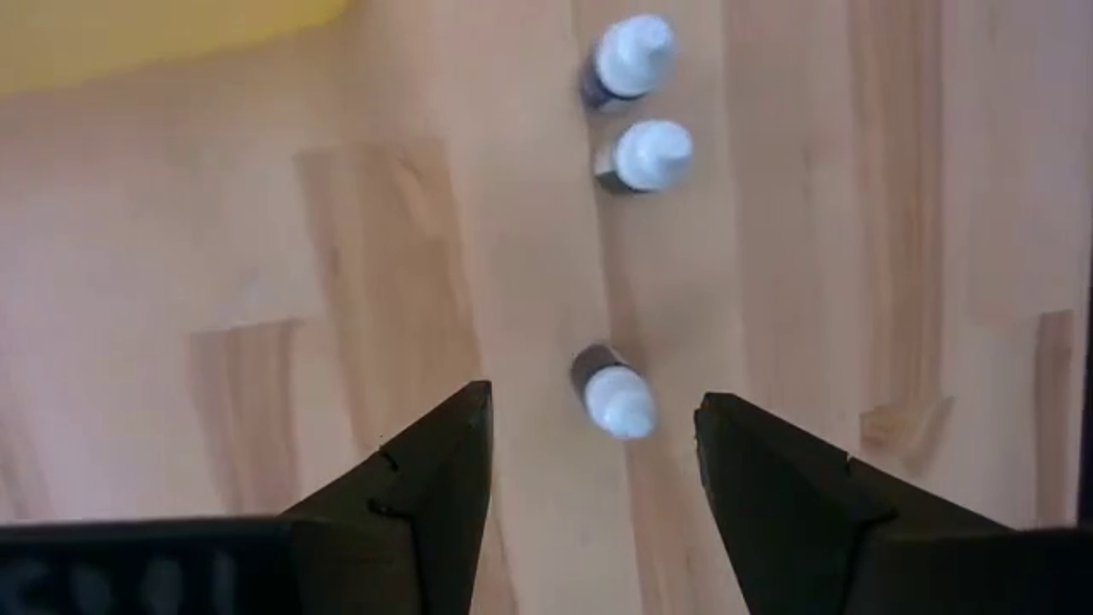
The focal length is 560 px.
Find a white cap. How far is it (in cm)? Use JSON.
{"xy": [620, 404], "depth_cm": 15.1}
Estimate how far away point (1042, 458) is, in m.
0.22
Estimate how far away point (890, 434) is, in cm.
20.9
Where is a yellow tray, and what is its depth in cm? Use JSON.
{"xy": [70, 40], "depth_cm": 14.6}
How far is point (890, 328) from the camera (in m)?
0.20
